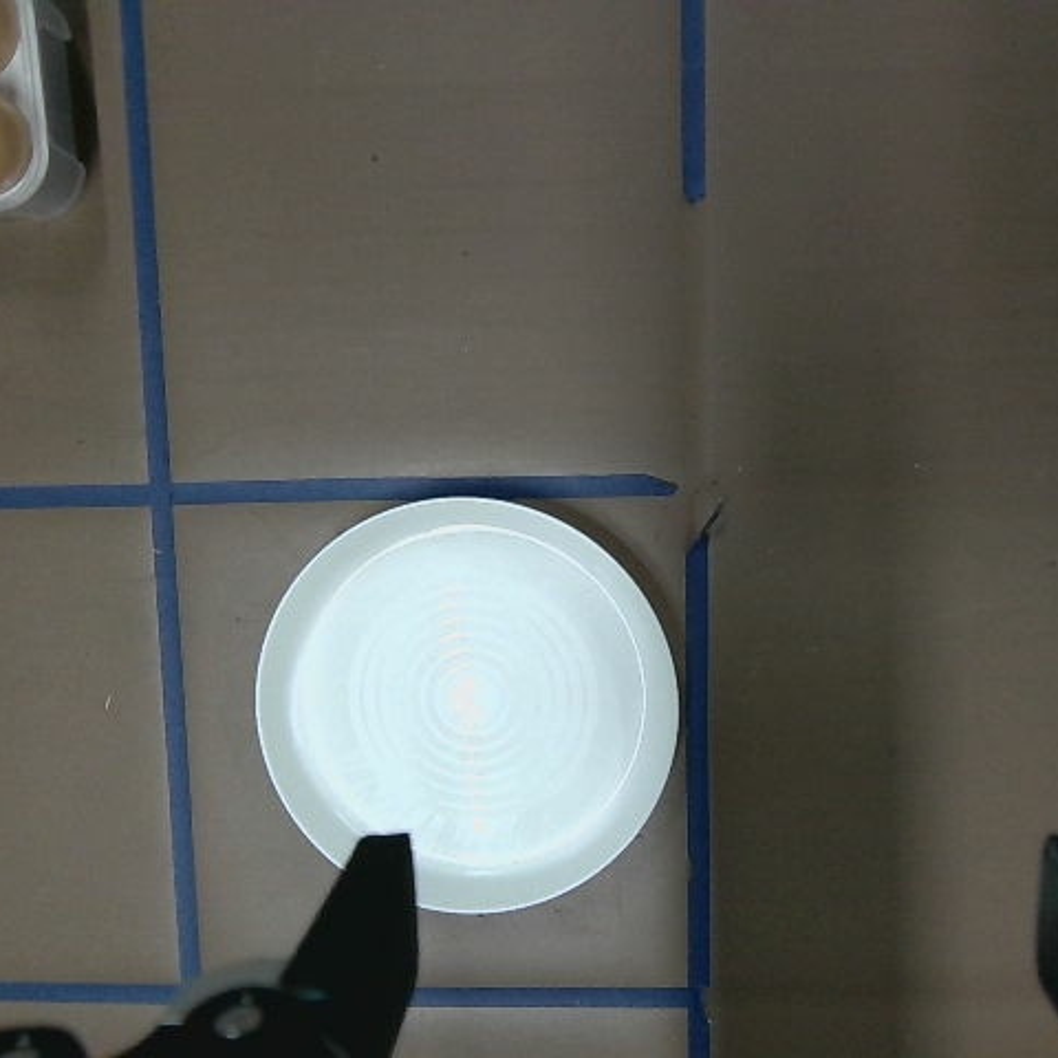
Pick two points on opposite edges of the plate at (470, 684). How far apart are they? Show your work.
Real size ≈ 18.6 cm
Opposite edges: (278, 607), (657, 796)
Size in pixels = √((657 - 278)² + (796 - 607)²) = 424 px
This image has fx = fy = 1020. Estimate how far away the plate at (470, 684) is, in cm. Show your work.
Distance from the camera = focal length × real size / size in pixels = 1020 × 18.6 / 424 = 44.7 cm
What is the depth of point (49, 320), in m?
0.45
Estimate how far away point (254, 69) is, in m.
0.43
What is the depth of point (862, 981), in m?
0.47
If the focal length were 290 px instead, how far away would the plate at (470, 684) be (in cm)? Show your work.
Distance from the camera = focal length × real size / size in pixels = 290 × 18.6 / 424 = 12.7 cm
